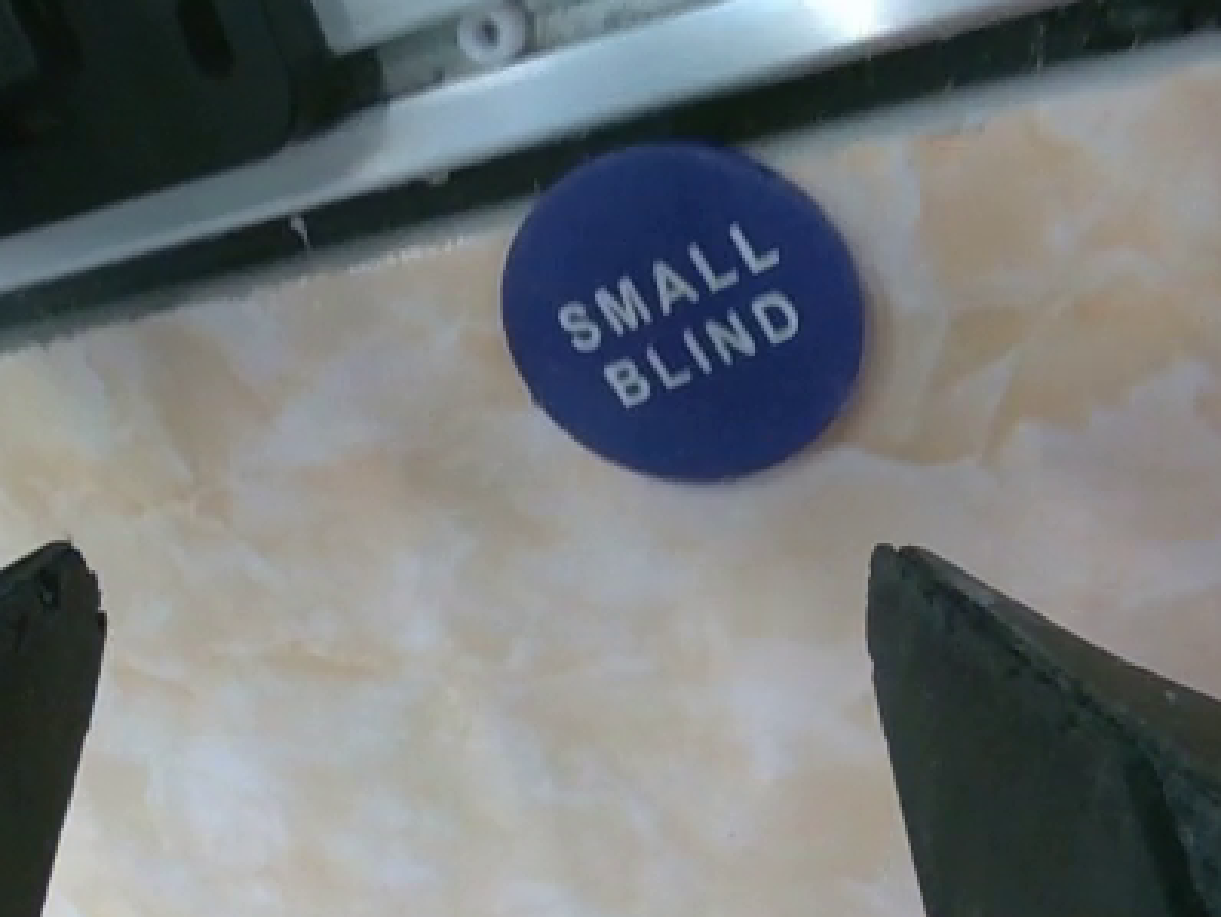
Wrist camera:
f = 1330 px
**I'd like to know the width of the round blue SMALL BLIND token. Tell me briefly.**
It's about 4.7 centimeters across.

**How far is the round blue SMALL BLIND token from where the picture was taken? Tell me briefly.**
17.3 centimeters, roughly.

